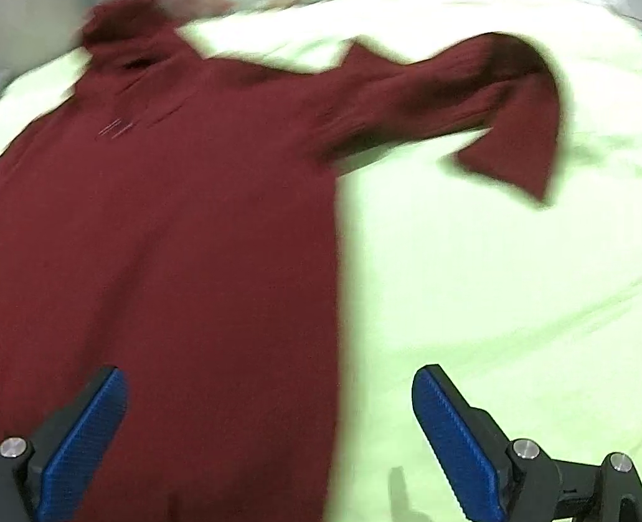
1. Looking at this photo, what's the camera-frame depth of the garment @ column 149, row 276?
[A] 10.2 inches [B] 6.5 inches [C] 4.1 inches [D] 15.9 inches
[A] 10.2 inches
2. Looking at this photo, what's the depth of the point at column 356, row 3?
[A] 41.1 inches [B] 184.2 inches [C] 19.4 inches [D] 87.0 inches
[C] 19.4 inches
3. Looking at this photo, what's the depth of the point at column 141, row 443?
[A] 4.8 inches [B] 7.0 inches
[B] 7.0 inches
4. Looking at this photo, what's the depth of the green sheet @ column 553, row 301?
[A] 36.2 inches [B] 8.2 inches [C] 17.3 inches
[B] 8.2 inches
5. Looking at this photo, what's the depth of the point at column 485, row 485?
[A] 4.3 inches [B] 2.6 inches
[B] 2.6 inches
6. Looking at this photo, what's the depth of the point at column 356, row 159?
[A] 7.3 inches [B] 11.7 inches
[B] 11.7 inches
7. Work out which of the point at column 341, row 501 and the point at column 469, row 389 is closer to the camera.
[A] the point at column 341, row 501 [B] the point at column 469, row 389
[A] the point at column 341, row 501
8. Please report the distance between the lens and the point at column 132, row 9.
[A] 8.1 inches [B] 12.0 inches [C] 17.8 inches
[C] 17.8 inches
